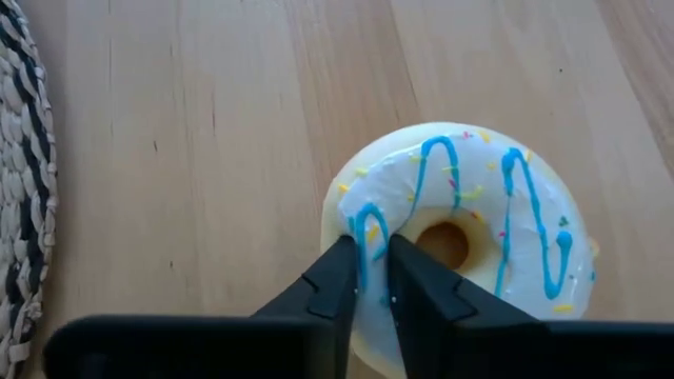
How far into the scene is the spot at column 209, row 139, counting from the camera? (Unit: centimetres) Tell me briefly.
Looking through the camera, the spot at column 209, row 139 is about 12.7cm away.

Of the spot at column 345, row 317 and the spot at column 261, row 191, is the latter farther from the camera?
Yes.

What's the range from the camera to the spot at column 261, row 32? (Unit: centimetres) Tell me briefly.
The estimated depth of the spot at column 261, row 32 from the camera is 13.9cm.

